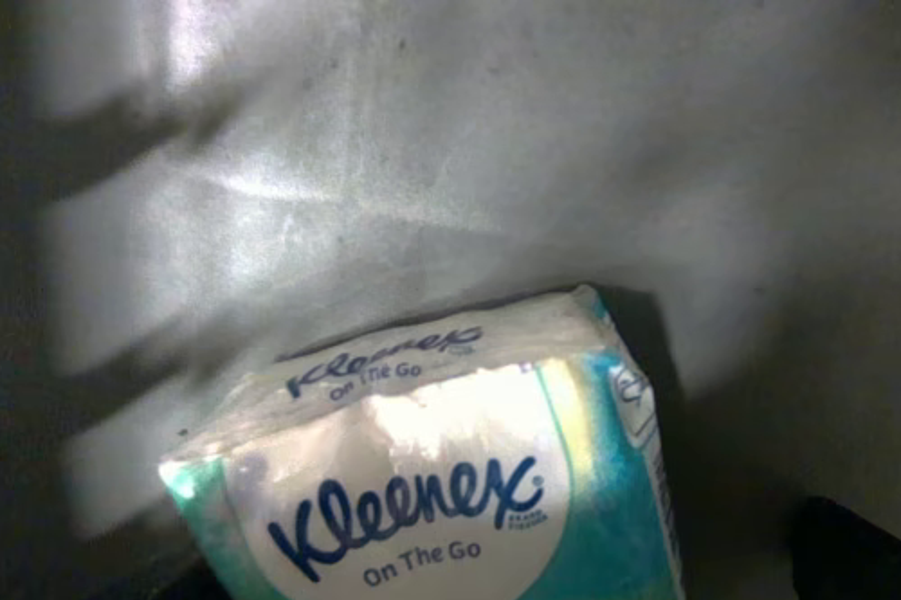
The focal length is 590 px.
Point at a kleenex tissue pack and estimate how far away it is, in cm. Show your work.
Position in the image: (415, 483)
Opposite edges: (195, 534), (660, 462)
Size in pixels = sqrt((660 - 195)^2 + (534 - 462)^2) = 471 px
True size ≈ 5.1 cm
Distance from the camera = focal length * true size / size in pixels = 590 * 5.1 / 471 = 6.4 cm
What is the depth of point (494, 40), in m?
0.072
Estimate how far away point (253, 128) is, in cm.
7.6
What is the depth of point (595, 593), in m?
0.065
